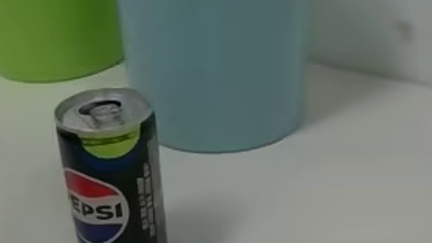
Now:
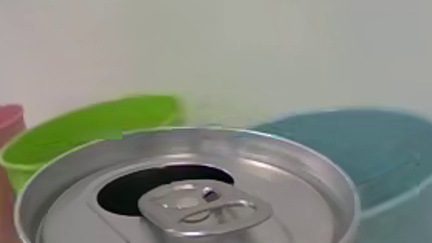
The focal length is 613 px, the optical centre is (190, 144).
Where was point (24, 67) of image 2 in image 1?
out of view
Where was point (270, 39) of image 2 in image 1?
out of view
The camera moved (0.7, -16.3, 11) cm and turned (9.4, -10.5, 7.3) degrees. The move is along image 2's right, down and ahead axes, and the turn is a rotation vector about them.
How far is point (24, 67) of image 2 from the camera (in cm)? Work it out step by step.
In image 1: out of view, so can't triangulate
Depth by eye ≈ 76.7 cm
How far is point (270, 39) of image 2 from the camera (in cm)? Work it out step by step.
In image 1: out of view, so can't triangulate
Depth by eye ≈ 50.1 cm
